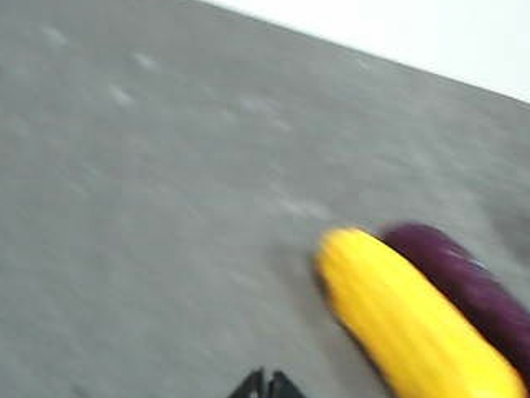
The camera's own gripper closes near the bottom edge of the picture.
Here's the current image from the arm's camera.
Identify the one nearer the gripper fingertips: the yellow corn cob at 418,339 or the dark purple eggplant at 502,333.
The yellow corn cob

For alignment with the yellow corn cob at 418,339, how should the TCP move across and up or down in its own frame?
6.6 cm to the right, then 8.0 cm down

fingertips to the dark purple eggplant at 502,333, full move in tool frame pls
11.2 cm to the right, then 9.0 cm down, then 20.2 cm forward

